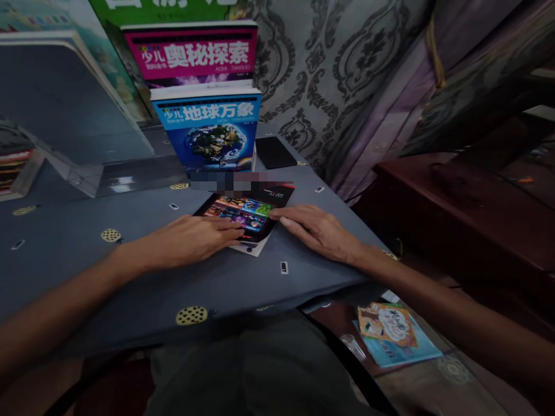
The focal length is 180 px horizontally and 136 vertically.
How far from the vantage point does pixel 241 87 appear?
25.7 centimetres

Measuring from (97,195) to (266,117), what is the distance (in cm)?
61.5

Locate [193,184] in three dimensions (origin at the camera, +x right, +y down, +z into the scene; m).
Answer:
(-0.185, -0.069, 0.372)

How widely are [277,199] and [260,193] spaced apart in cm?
4.0

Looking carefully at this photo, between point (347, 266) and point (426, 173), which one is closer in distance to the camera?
point (347, 266)

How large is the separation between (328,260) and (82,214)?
454 mm

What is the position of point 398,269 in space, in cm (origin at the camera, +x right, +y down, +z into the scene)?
(14.4, 10.2, 26.9)

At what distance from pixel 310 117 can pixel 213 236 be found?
0.757m

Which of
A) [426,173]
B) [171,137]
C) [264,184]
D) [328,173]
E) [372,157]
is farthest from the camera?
[328,173]

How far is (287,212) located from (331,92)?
68.0 centimetres

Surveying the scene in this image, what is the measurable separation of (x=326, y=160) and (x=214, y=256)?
0.921 meters

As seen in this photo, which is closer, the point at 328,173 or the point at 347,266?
the point at 347,266

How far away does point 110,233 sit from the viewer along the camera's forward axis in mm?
267

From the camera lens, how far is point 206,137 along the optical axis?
28.8 cm

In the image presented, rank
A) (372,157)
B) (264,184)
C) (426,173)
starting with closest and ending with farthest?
1. (264,184)
2. (426,173)
3. (372,157)

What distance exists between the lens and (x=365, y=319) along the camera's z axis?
93.5 cm

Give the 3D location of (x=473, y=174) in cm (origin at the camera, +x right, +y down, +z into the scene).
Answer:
(39.6, -9.3, 48.7)

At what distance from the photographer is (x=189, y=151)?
302 mm

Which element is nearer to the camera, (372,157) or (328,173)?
(372,157)

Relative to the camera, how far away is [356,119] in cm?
82.6

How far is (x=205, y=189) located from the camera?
0.362m

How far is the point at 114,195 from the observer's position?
321 mm

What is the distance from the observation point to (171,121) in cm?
23.7
